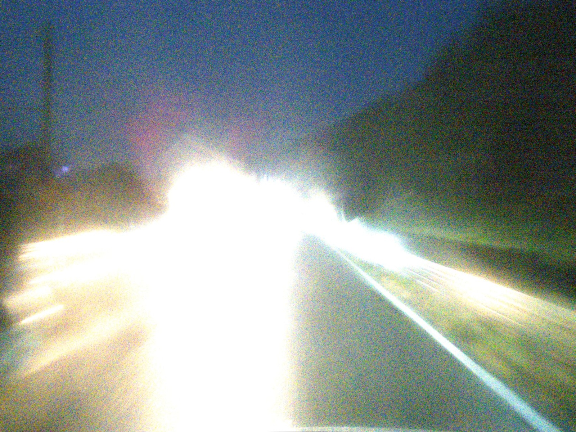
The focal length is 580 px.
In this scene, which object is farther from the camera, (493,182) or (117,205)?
(117,205)

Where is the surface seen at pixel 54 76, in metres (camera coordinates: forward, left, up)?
(24.92, 9.83, 5.62)

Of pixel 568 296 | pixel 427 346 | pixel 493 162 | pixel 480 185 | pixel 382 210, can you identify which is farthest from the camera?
pixel 382 210

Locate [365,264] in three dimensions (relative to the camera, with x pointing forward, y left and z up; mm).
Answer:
(17709, -2382, -1406)

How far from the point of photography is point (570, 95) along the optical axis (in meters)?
19.1

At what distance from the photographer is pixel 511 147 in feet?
66.7

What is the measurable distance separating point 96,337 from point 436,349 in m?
4.05

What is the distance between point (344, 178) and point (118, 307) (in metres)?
69.6

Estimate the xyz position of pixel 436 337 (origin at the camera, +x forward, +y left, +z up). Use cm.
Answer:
(751, -193, -150)

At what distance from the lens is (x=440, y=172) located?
29761mm

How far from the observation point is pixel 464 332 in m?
7.40

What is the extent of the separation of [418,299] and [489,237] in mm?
5951

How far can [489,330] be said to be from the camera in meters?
7.23

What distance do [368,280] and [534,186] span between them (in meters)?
7.13

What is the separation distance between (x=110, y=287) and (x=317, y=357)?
267 inches

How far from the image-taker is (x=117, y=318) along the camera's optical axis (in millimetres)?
8382

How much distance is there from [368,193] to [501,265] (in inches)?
1436

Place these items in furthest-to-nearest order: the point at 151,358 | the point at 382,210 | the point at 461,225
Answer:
the point at 382,210 → the point at 461,225 → the point at 151,358

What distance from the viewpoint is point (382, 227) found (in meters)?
34.5

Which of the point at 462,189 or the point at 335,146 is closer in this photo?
the point at 462,189

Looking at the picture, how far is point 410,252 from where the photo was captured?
20.0 meters

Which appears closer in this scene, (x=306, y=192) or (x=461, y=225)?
(x=461, y=225)

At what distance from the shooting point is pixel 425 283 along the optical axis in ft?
37.5
